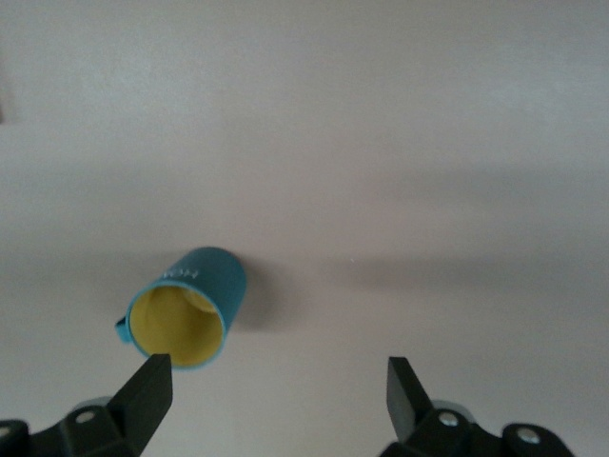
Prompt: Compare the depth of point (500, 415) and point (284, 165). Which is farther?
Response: Point (500, 415)

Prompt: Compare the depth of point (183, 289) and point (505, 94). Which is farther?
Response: Point (183, 289)

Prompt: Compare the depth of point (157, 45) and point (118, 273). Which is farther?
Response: Point (118, 273)

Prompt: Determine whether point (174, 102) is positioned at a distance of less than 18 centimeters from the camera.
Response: No

